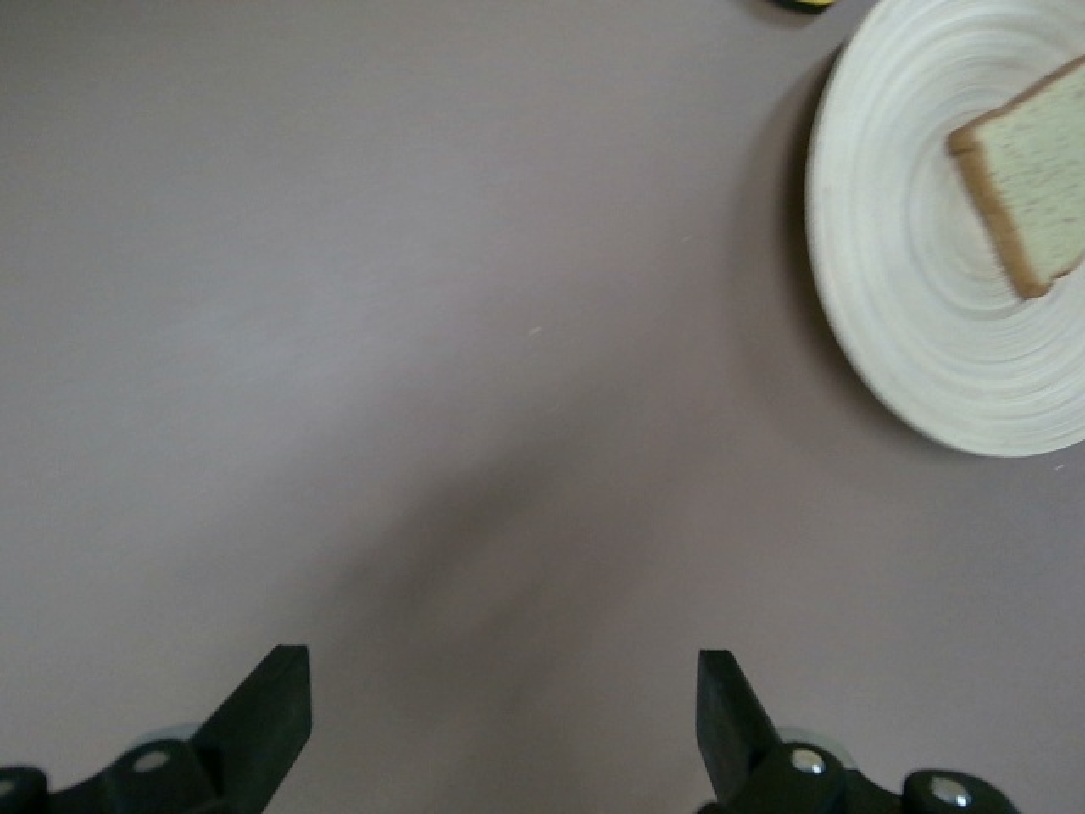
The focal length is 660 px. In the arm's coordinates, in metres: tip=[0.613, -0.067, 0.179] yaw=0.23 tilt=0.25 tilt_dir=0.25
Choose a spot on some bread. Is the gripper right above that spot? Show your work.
Bread: pixel (1019, 156)
Going straight down, the gripper lands at: (442, 510)
Gap right in the picture: about 0.359 m
Gap up in the picture: about 0.194 m
Picture right, in the arm's axes = (cos(yaw), sin(yaw)) = (cos(0.23), sin(0.23)) = (0.974, 0.228)
Picture up, in the arm's axes = (-sin(yaw), cos(yaw)) = (-0.228, 0.974)
Move = gap right * picture right + gap up * picture up = 0.359 * (0.974, 0.228) + 0.194 * (-0.228, 0.974) = (0.305, 0.271) m
Target = tip + move = (0.613, -0.067) + (0.305, 0.271) = (0.918, 0.204) m
Length of the move = sqrt(0.305^2 + 0.271^2) = 0.408 m
Lined up (within 0.02 m)? 0.408 >= 0.02, so no
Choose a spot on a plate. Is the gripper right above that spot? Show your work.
Plate: pixel (977, 365)
Going straight down, the gripper lands at: (442, 510)
Gap right in the picture: about 0.334 m
Gap up in the picture: about 0.067 m
Picture right, in the arm's axes = (cos(yaw), sin(yaw)) = (cos(0.23), sin(0.23)) = (0.974, 0.228)
Picture up, in the arm's axes = (-sin(yaw), cos(yaw)) = (-0.228, 0.974)
Move = gap right * picture right + gap up * picture up = 0.334 * (0.974, 0.228) + 0.067 * (-0.228, 0.974) = (0.310, 0.141) m
Target = tip + move = (0.613, -0.067) + (0.310, 0.141) = (0.923, 0.074) m
Length of the move = sqrt(0.310^2 + 0.141^2) = 0.341 m
Lined up (within 0.02 m)? 0.341 >= 0.02, so no
